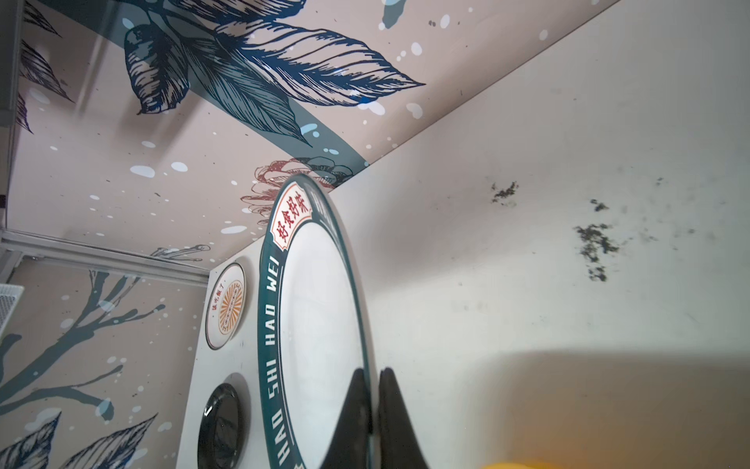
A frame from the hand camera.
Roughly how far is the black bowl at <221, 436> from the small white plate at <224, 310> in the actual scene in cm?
23.8 centimetres.
